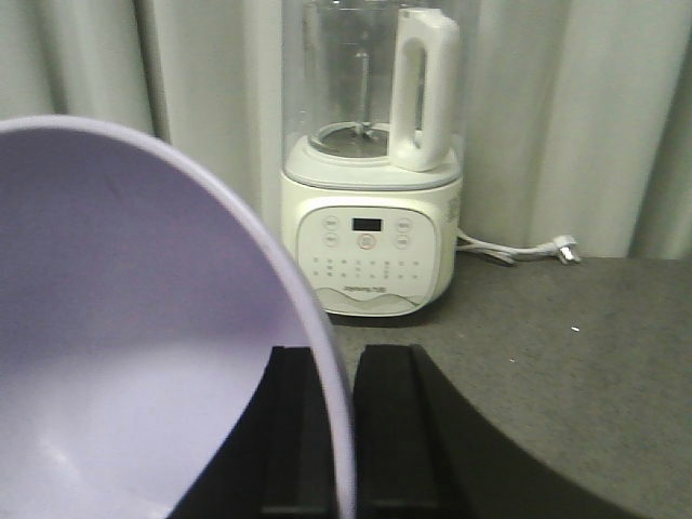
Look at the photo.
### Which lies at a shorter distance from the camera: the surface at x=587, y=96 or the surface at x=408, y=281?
surface at x=408, y=281

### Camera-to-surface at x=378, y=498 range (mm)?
73

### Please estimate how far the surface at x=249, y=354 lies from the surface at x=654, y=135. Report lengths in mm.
678

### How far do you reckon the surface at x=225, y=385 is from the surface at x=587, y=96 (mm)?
652

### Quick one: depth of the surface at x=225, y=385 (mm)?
151

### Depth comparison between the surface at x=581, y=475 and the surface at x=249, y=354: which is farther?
surface at x=581, y=475

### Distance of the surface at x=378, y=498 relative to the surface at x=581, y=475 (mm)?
435

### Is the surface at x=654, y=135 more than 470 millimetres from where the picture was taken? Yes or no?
Yes

